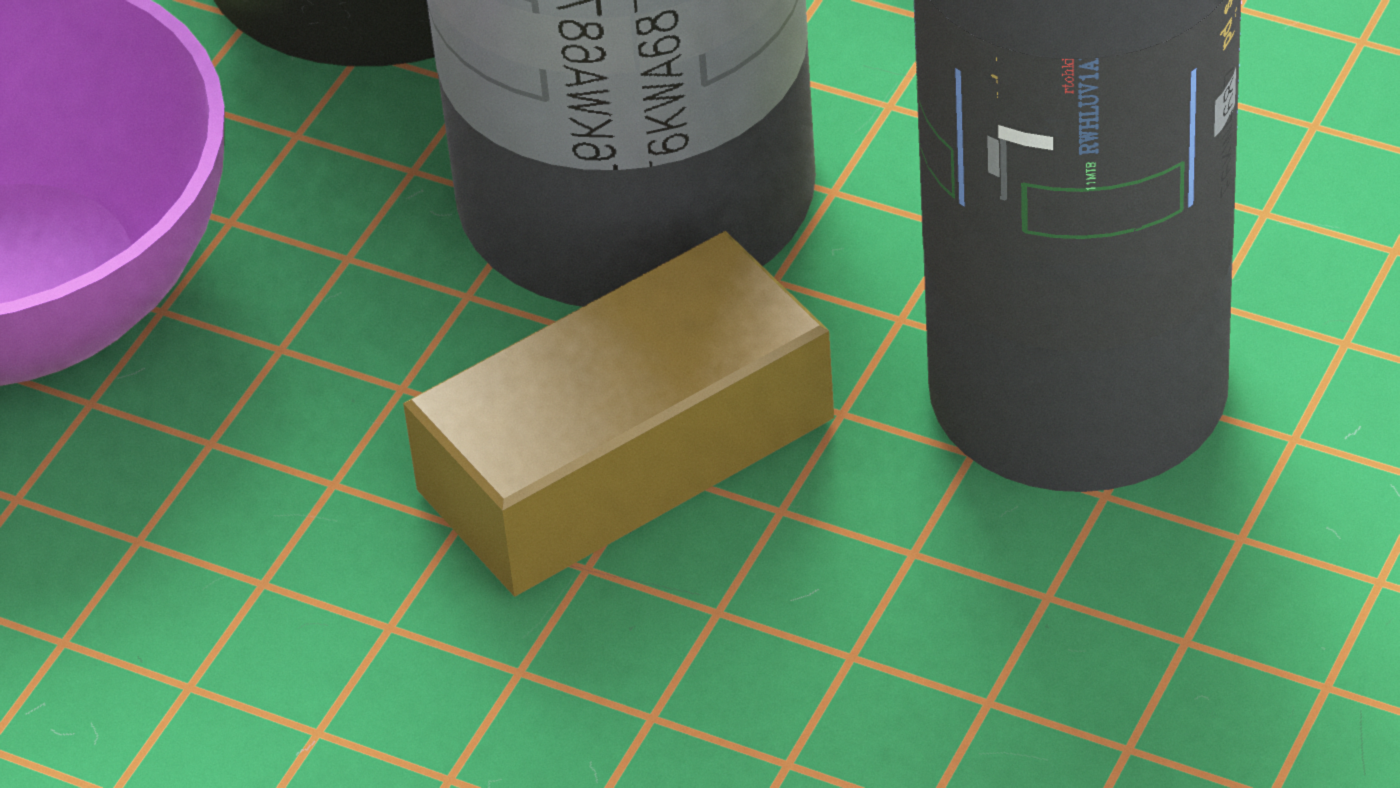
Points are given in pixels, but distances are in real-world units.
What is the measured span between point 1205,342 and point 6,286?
250mm

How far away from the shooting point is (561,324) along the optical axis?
2.960 ft

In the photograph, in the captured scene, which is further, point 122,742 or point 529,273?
point 529,273

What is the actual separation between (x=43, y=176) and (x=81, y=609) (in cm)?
11.8

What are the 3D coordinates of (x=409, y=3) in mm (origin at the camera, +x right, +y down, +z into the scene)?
(-62, -84, 986)

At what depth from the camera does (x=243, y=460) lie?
921mm

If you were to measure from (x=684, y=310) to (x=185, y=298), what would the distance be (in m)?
0.115

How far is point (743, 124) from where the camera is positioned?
917 mm

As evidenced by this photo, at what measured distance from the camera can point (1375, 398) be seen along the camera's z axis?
913mm

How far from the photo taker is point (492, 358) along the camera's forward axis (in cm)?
89.7

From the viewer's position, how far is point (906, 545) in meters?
0.894

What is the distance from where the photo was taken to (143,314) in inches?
36.30

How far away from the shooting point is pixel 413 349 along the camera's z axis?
939mm

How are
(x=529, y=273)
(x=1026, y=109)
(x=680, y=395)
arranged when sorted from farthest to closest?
(x=529, y=273), (x=680, y=395), (x=1026, y=109)

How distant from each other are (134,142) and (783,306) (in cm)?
15.2

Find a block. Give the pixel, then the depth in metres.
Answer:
(620, 411), 0.885 metres

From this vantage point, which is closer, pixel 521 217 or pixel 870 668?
pixel 870 668

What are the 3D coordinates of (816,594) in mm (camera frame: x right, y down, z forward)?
(22, 39, 887)
